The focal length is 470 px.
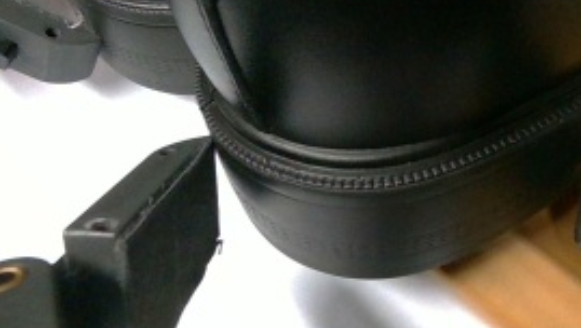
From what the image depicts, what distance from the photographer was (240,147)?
0.082 meters

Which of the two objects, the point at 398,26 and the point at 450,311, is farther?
the point at 450,311

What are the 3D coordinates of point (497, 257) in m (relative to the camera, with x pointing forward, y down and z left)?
(0.111, 0.023, -0.051)

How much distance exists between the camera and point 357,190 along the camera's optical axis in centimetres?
7.2

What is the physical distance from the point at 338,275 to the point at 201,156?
0.138 feet

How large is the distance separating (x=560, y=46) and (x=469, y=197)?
1.18 inches

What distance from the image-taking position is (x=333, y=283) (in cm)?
12.5

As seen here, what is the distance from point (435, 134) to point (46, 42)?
0.383ft

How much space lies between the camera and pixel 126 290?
0.220ft

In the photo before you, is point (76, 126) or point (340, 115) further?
point (76, 126)

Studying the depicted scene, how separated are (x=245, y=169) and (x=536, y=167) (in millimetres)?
50

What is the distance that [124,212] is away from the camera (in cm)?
6.9

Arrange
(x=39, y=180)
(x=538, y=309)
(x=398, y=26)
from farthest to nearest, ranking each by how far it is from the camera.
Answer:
(x=39, y=180), (x=538, y=309), (x=398, y=26)

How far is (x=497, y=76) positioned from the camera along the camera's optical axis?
7.2cm

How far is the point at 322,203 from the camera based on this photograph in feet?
0.251

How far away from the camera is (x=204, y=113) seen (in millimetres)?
91

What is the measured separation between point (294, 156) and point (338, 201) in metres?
0.010

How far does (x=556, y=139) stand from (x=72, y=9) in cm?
20.4

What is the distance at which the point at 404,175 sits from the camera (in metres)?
0.071

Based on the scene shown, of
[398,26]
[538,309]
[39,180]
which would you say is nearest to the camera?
[398,26]

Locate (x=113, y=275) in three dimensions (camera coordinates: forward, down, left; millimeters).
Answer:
(66, 14, 23)

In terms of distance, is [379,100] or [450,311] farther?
[450,311]

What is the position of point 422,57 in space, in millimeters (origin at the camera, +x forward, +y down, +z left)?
(68, -16, -20)
